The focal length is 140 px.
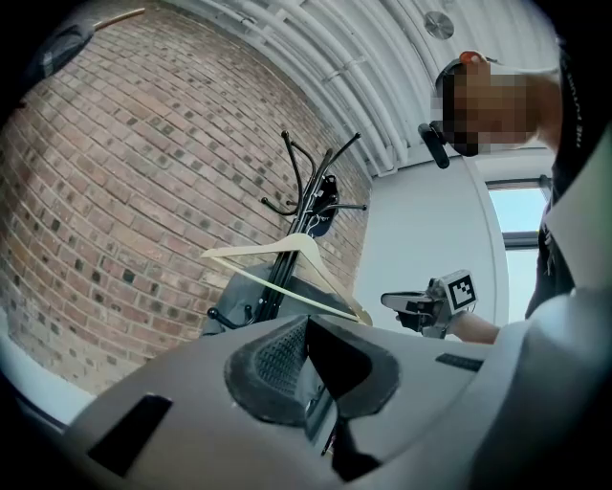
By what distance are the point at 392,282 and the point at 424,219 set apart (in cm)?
63.0

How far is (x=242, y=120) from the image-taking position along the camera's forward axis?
1.821ft

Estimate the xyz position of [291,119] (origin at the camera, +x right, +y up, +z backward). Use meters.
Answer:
(-0.102, 0.821, -0.765)

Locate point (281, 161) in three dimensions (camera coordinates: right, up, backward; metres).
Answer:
(-0.138, 0.458, -0.722)

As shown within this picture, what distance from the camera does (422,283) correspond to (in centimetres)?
88.7

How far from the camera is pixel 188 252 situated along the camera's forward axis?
17.23 inches

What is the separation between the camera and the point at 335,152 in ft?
3.54

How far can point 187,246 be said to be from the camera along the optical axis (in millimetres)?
436

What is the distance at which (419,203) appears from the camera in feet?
3.72

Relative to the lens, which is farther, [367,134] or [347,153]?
[347,153]

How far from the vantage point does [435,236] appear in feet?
3.10

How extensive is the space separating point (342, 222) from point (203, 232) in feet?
3.02

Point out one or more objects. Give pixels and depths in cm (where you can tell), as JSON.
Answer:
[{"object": "coat rack", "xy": [306, 191], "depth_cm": 46.7}, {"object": "hanger", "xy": [286, 268]}]

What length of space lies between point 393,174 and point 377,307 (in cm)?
146.3

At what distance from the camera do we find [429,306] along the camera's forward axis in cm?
21.3

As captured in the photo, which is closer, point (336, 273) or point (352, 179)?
point (336, 273)

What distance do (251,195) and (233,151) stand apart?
22.3cm

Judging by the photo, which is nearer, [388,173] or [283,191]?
[283,191]
